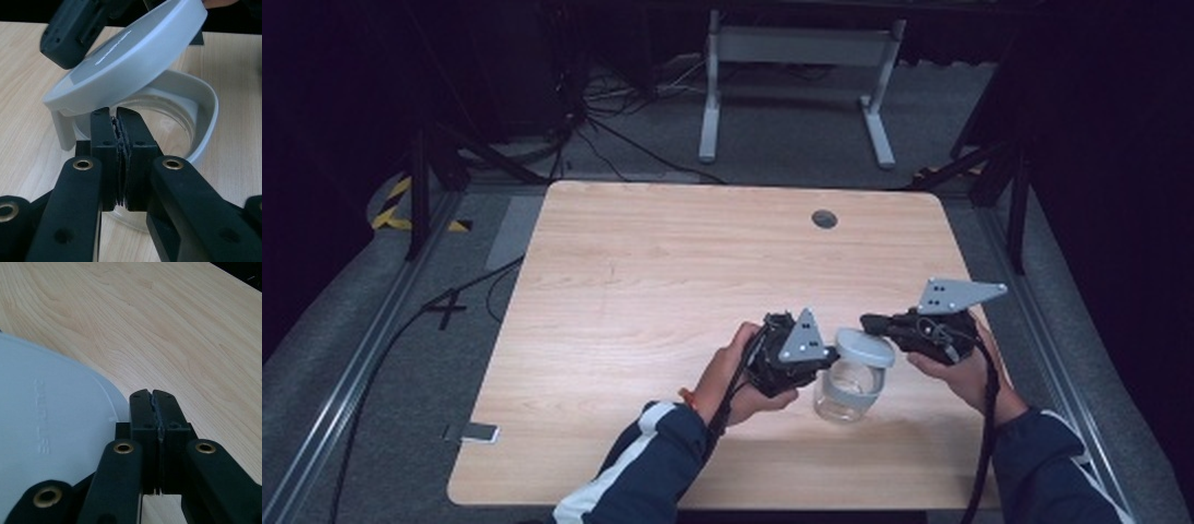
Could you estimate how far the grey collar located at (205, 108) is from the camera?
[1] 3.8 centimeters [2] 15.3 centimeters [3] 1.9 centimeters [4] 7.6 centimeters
[2] 15.3 centimeters
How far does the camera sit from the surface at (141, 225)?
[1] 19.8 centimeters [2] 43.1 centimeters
[1] 19.8 centimeters
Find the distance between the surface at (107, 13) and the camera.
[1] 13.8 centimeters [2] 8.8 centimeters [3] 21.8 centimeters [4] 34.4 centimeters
[1] 13.8 centimeters
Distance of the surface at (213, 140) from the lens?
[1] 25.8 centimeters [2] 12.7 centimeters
[1] 25.8 centimeters
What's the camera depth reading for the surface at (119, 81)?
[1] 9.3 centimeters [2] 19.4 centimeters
[1] 9.3 centimeters
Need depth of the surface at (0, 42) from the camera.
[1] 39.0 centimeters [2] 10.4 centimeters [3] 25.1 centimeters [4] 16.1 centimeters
[1] 39.0 centimeters
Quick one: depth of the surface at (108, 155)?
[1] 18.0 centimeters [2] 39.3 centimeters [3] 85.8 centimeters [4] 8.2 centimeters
[4] 8.2 centimeters
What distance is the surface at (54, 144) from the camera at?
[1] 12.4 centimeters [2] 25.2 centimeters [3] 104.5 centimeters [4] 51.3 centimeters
[2] 25.2 centimeters
